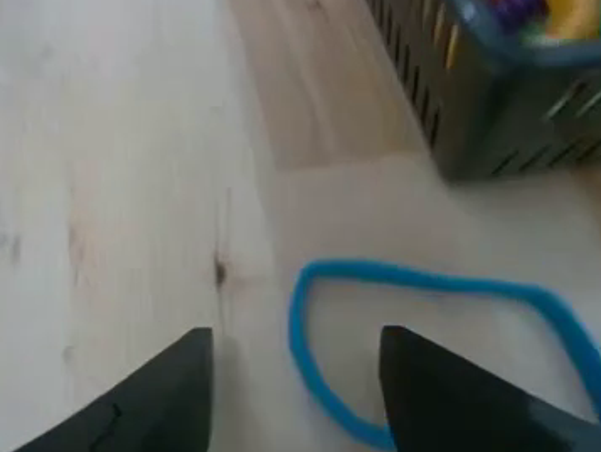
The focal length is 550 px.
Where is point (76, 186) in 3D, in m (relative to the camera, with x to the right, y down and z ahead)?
(-0.057, -0.010, 0.134)

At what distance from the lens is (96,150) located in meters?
0.141

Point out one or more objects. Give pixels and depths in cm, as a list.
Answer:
- black basket [554,61]: 9.5 cm

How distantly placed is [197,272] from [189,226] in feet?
0.041

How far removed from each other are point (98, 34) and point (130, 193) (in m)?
0.061

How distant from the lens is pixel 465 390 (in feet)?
0.253

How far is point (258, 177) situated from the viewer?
0.458ft

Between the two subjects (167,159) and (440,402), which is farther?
(167,159)

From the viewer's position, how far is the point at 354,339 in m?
0.118

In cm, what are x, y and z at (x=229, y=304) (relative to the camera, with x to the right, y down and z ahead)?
(-1.6, 1.8, 12.1)

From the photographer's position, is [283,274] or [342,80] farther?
[342,80]

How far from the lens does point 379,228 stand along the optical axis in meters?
0.134

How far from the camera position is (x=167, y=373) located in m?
0.079

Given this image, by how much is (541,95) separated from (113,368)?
99mm

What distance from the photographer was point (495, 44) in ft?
0.318

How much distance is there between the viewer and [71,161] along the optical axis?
13.9 cm

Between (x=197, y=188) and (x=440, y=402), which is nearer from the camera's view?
(x=440, y=402)

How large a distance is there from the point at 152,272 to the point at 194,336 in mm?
31
